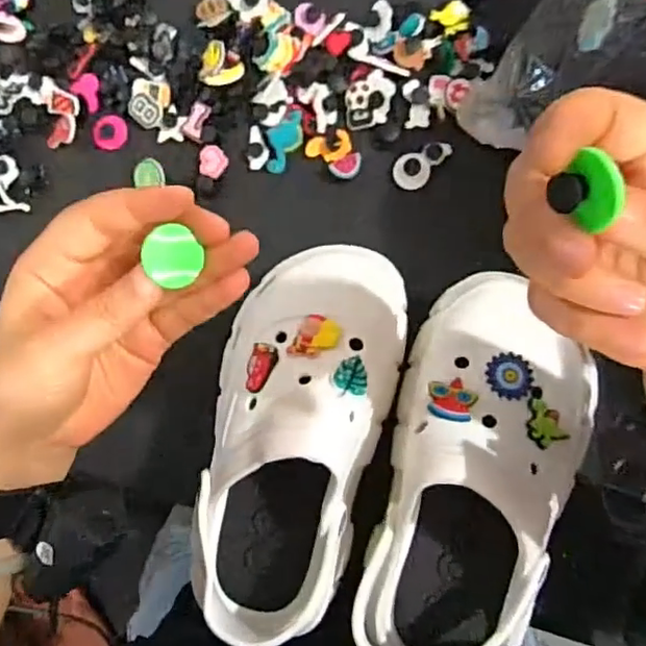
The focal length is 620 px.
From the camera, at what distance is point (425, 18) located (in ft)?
1.510

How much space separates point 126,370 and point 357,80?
288mm

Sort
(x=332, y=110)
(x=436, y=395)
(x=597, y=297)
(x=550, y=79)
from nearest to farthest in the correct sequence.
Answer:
(x=597, y=297) → (x=436, y=395) → (x=550, y=79) → (x=332, y=110)

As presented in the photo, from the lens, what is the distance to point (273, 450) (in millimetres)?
323

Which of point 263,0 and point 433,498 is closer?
point 433,498

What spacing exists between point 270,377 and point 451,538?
0.140 metres

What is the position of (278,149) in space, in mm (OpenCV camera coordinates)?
(-33, -124, 459)

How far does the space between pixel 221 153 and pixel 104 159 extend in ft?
0.305

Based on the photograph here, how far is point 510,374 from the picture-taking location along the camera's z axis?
1.142 ft

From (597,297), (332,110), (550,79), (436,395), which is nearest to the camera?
(597,297)

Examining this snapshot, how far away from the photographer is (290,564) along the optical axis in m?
0.367

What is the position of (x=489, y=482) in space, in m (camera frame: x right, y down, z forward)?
(0.083, 0.081, 0.316)

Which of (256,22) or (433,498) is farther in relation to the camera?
(256,22)

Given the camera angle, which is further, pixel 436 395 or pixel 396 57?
pixel 396 57

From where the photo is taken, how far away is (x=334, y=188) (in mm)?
462

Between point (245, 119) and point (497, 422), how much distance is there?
0.281 m

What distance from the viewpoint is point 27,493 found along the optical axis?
278 mm

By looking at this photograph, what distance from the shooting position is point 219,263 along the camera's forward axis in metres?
0.241

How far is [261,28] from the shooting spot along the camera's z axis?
1.510 ft

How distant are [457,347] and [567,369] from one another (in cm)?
6.1

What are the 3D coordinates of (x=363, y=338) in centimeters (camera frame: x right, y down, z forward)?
(2.2, 0.9, 35.8)

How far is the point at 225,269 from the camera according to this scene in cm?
24.3

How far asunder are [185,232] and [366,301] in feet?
0.498
